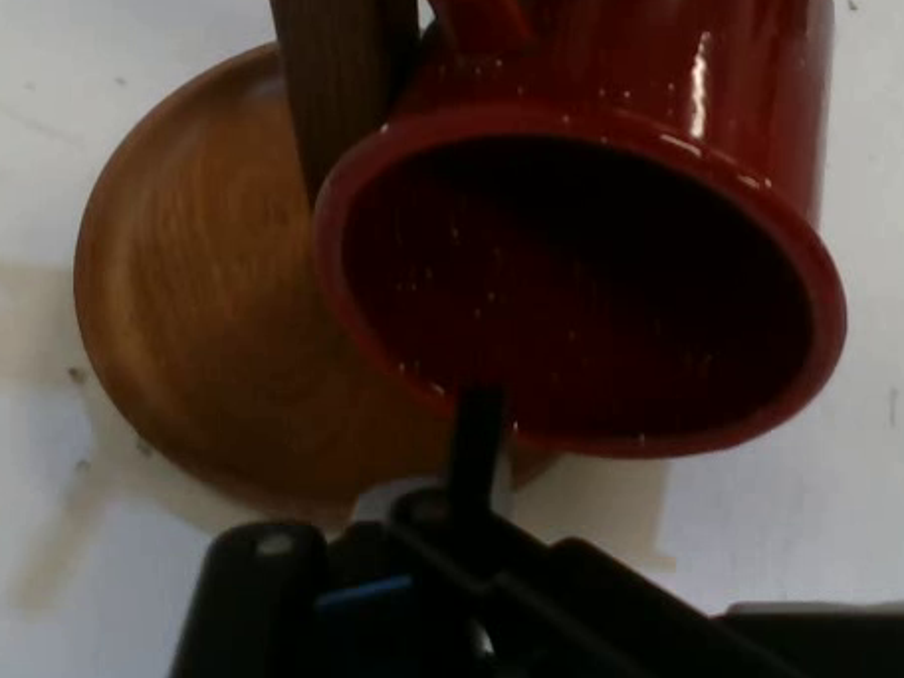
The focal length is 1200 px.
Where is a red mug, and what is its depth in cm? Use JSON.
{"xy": [573, 223], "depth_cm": 28.4}
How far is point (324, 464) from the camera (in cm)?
27.4
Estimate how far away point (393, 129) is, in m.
0.199
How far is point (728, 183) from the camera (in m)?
0.190
